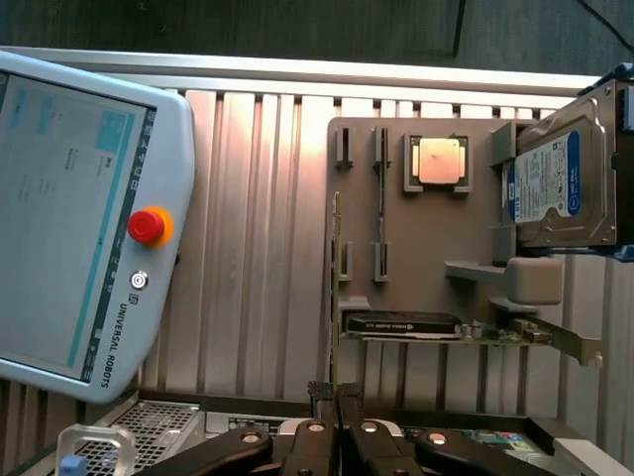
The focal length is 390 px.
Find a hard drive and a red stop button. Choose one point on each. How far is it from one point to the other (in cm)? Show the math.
Hard drive: at (567, 198), depth ≈ 27.2 cm
Red stop button: at (146, 225), depth ≈ 33.3 cm
Difference across the image ≈ 32.3 cm
Depth difference = 33.3 - 27.2 = 6.1 cm
Distance = sqrt(difference across the image^2 + depth difference^2) = sqrt(32.3^2 + 6.1^2) = 32.9 cm
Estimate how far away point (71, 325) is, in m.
0.36
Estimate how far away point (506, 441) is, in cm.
34.4
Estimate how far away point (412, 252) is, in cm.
37.8
